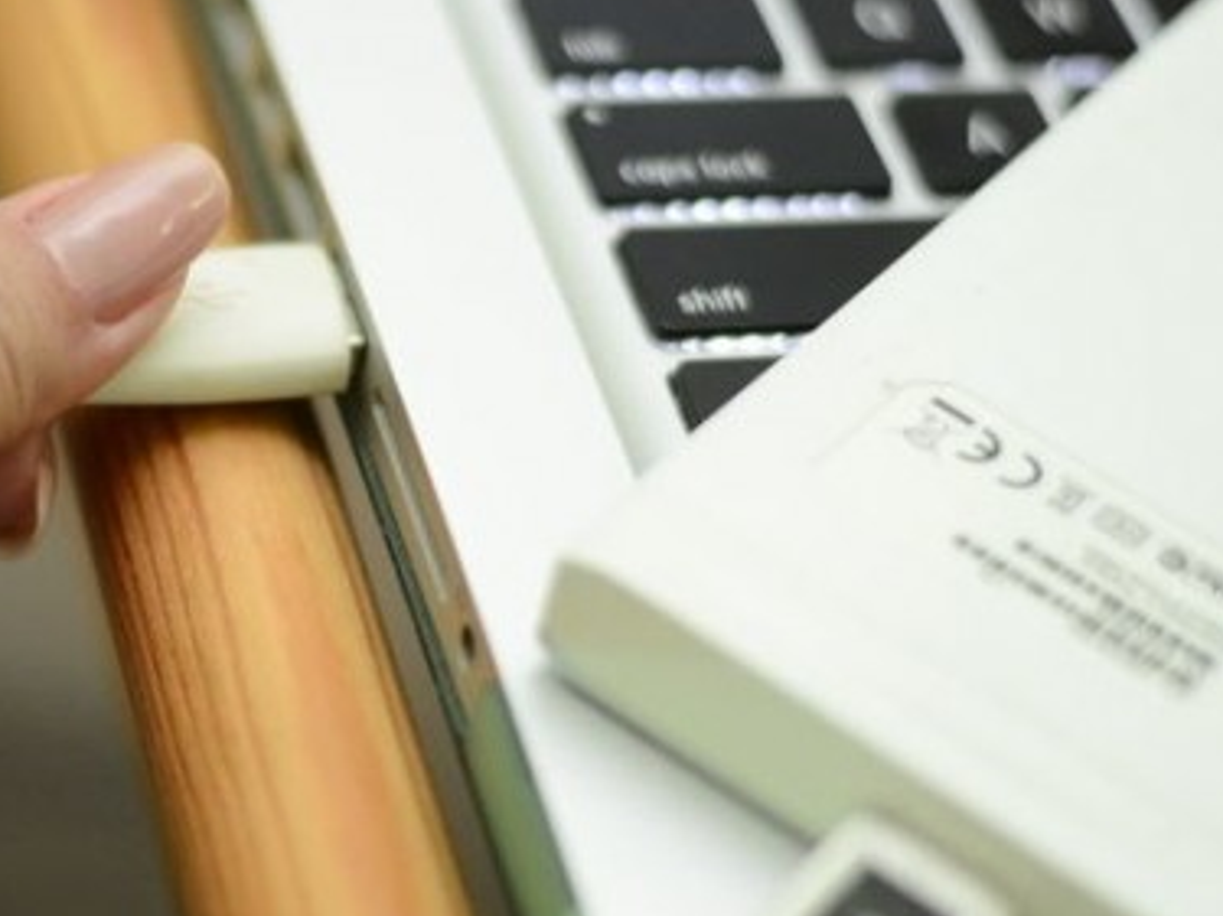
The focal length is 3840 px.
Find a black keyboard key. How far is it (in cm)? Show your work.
Pixel: (725, 148)
Edges: (575, 148), (878, 154)
Span in pixels = √((878 − 575)² + (154 − 148)²) = 303 px
Physical span ≈ 2.7 cm
Depth = focal length × physical span / span in pixels = 3840 × 2.7 / 303 = 34.2 cm
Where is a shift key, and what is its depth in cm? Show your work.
Pixel: (754, 272)
Edges: (631, 288), (931, 226)
Span in pixels = √((931 − 631)² + (288 − 226)²) = 306 px
Physical span ≈ 2.6 cm
Depth = focal length × physical span / span in pixels = 3840 × 2.6 / 306 = 32.6 cm
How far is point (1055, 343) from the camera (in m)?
0.30
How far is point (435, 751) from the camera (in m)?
0.31
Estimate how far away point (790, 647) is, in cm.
28.1
